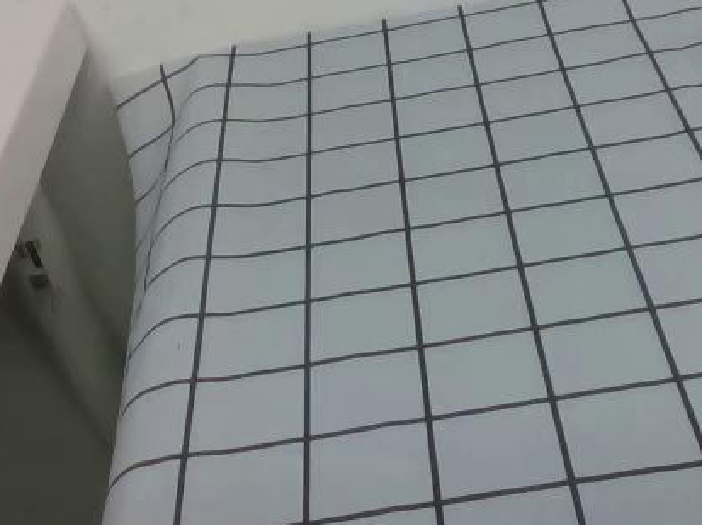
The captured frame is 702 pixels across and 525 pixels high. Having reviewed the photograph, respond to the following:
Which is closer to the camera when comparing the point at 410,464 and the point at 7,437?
the point at 410,464

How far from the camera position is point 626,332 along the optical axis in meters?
0.43

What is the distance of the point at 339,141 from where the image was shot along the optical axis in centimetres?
58.7

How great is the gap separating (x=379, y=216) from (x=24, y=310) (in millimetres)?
313

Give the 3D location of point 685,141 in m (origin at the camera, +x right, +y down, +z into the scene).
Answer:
(0.173, -0.063, 0.526)

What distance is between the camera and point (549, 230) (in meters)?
0.49

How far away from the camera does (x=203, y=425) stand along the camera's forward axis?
0.43 metres

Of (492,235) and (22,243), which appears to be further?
(22,243)

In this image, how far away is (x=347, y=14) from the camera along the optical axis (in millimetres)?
685

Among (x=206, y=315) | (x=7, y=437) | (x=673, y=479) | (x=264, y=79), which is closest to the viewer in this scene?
(x=673, y=479)

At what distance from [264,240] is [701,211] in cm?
21.5

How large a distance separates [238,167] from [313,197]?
0.194 feet

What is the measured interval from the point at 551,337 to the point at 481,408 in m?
0.05

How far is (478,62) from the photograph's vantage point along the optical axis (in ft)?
2.06

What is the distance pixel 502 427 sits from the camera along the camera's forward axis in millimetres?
403

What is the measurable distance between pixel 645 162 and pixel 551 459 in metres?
0.20

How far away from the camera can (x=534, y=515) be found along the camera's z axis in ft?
1.21

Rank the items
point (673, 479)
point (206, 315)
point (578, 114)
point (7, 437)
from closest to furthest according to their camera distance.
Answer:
1. point (673, 479)
2. point (206, 315)
3. point (578, 114)
4. point (7, 437)

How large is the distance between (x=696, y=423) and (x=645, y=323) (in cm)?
5.8

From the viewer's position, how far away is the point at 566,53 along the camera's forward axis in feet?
2.03

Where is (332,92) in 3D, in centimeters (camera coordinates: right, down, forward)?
(-1.1, -10.3, 63.3)

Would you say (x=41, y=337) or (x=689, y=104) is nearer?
(x=689, y=104)

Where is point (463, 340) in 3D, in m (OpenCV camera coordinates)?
(0.048, 0.034, 0.444)
